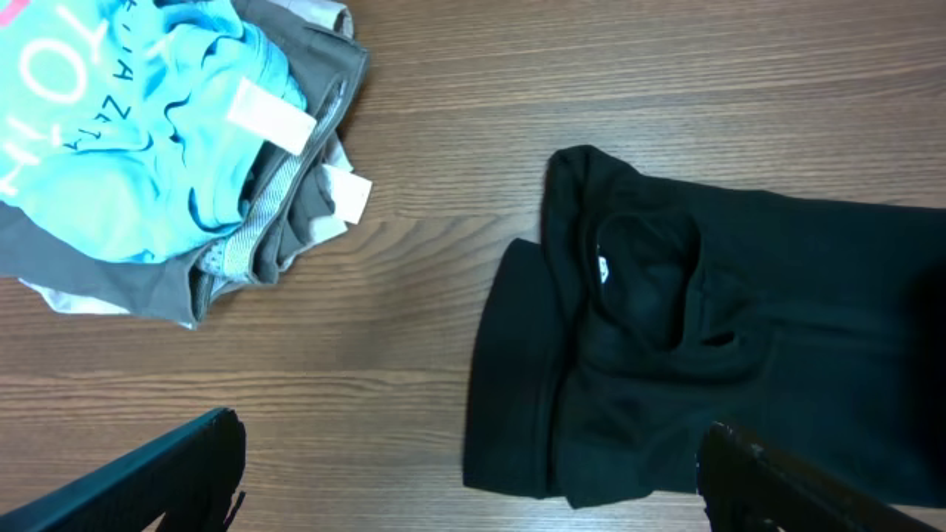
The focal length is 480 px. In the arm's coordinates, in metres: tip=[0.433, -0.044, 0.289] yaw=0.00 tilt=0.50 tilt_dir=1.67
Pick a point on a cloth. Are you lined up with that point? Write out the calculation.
Cloth: at (757, 324)
Where the gripper would land: (491, 325)
Offset right in the image ≈ 0.200 m
Offset up in the image ≈ 0.005 m
Image right, in the arm's axes = (cos(yaw), sin(yaw)) = (cos(0.00), sin(0.00)) = (1.000, 0.000)
Image up, in the arm's axes = (-sin(yaw), cos(yaw)) = (0.000, 1.000)
Move = offset right × image right + offset up × image up = 0.200 × (1.000, 0.000) + 0.005 × (0.000, 1.000) = (0.200, 0.005) m
New position = tip + move = (0.433, -0.044) + (0.200, 0.005) = (0.633, -0.039) m
Length of the move = √(0.200² + 0.005²) = 0.200 m
Lined up (within 0.02 m)? 0.200 ≥ 0.02, so no
